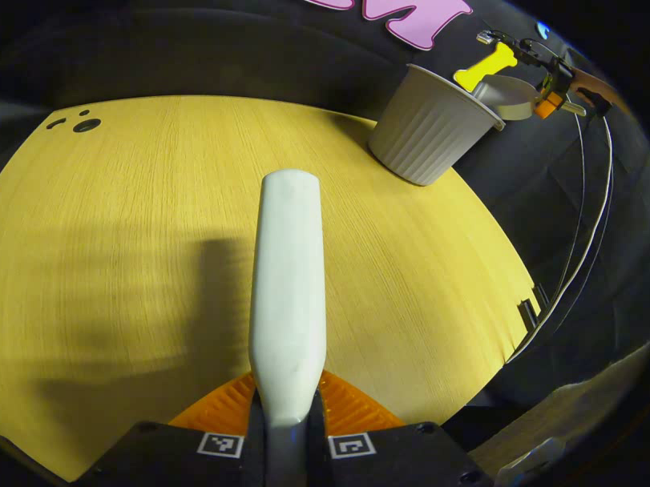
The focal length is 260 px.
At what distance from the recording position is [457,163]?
92.8cm

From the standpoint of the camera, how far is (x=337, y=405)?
0.099 m

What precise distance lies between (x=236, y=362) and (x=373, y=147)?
51.6cm

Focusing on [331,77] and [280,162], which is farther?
[331,77]

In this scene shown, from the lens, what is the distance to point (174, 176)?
0.278 metres

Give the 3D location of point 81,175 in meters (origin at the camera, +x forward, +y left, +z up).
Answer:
(0.213, 0.315, 0.113)

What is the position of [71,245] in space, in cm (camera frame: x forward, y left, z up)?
(16.9, 25.9, 0.3)

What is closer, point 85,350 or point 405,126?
point 85,350

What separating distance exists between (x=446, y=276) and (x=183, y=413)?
40.8 cm

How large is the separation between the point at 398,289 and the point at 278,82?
53.4 centimetres

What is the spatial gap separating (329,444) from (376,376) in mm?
198

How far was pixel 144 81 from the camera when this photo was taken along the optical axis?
12.41 inches

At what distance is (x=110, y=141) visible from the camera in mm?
265

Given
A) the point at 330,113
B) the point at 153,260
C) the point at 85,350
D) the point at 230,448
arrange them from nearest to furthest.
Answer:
the point at 230,448 < the point at 85,350 < the point at 153,260 < the point at 330,113

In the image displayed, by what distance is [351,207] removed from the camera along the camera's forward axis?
38.1 cm

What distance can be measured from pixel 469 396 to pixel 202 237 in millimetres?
435

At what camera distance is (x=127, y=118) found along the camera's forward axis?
0.309 meters

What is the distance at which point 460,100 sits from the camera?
0.334 m

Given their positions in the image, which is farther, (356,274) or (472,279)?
(472,279)

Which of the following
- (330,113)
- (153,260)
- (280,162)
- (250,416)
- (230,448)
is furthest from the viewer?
(330,113)

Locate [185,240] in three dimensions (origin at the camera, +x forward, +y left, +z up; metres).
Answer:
(0.236, 0.143, 0.005)

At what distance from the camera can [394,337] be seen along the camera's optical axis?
10.90 inches

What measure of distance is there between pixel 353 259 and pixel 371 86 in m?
0.527
